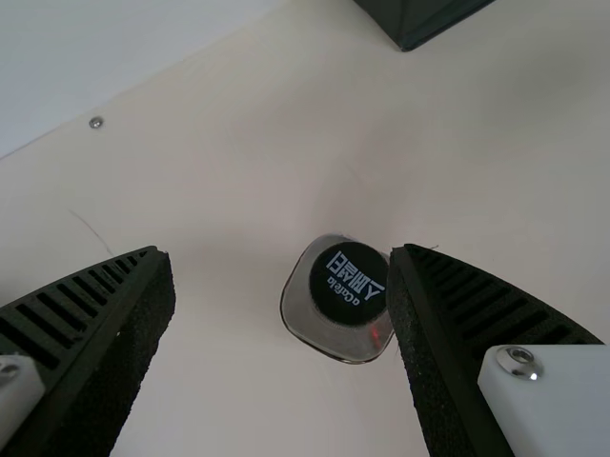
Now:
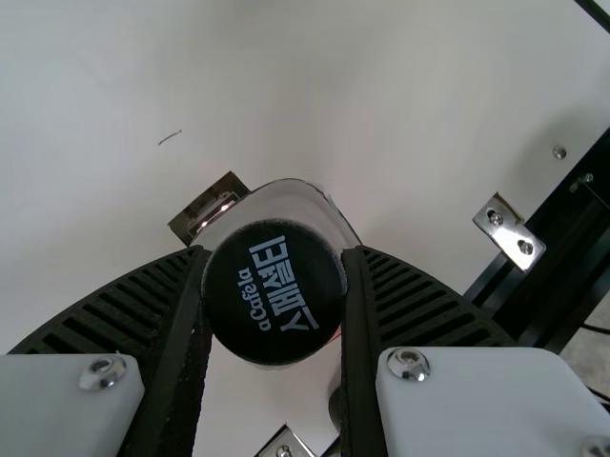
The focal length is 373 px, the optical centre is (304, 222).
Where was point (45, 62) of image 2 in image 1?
[321, 169]
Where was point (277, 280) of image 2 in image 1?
moved
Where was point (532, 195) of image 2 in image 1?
out of view
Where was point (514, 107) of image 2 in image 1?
out of view
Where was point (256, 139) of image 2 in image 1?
[510, 263]
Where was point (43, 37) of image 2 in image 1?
[322, 148]
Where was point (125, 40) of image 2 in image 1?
[390, 155]
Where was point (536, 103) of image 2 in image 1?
out of view
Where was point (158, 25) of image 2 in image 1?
[420, 144]
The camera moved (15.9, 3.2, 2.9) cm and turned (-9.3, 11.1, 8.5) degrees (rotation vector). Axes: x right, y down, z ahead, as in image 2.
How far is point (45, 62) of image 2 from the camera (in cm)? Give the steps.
Same point in image 1: (321, 169)
Lens distortion: small
Corrected for the turn = (321, 169) rotated by (9.3, -11.1, -8.5) degrees = (235, 108)
Shift in x = 235 - 45 = 190 px
Pixels from centre = 235 - 304 = -69 px
Depth = (focal length × move right - pixels from centre × move ahead) / shift = (373 × 15.9 - (-69) × 2.9) / 190 = (5930.7 - (-200.1)) / 190 = 6130.8 / 190 = 32.3 cm
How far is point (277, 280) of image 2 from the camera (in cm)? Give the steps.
Same point in image 1: it moved, so can't triangulate
Depth by eye ≈ 10.2 cm
